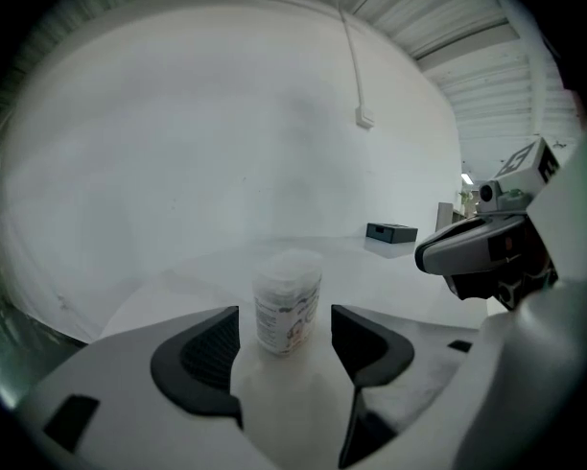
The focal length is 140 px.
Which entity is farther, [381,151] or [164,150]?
[381,151]

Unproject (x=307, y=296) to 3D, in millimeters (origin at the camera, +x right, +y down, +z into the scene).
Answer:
(11, 49, 109)

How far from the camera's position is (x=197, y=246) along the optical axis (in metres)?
0.457

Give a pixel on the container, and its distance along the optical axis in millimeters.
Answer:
(287, 300), 96 millimeters

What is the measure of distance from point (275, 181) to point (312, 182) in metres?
0.147

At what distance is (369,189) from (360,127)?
0.312m

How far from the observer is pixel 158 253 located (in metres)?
0.413

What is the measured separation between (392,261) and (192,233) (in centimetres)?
64.0

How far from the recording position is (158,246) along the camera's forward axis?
1.342 ft

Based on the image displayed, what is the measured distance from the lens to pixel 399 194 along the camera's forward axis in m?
0.738

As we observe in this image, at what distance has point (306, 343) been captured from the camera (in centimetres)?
12.3

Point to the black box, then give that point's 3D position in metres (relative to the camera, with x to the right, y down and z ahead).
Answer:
[390,233], at (0.424, -0.007, 0.566)

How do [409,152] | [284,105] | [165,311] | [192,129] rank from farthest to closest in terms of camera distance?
1. [409,152]
2. [284,105]
3. [192,129]
4. [165,311]

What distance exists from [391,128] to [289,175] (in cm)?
71.9

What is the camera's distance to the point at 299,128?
491 millimetres

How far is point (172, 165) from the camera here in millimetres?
376

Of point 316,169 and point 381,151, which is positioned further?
point 381,151

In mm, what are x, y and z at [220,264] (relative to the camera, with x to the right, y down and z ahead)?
(-165, 66, 300)

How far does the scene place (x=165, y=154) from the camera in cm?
35.9
